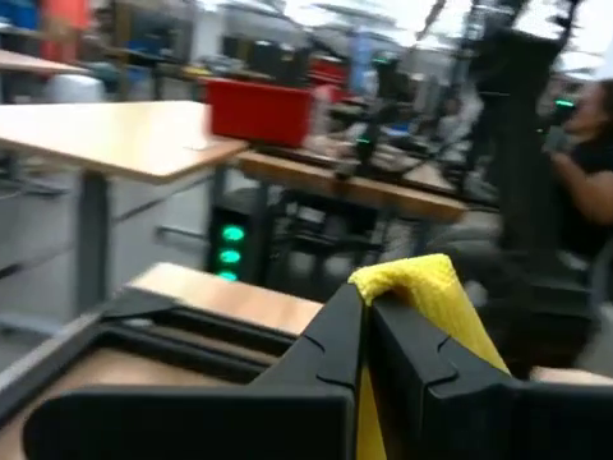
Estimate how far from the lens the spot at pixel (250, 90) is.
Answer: 1696mm
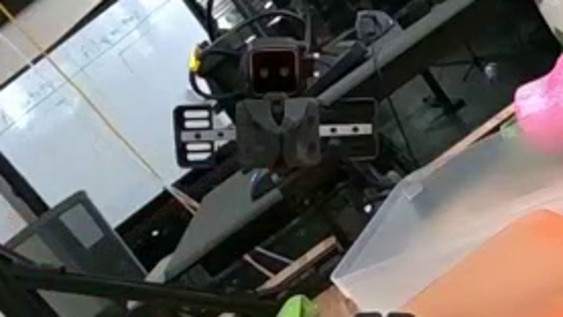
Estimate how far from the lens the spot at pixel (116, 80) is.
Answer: 3790mm
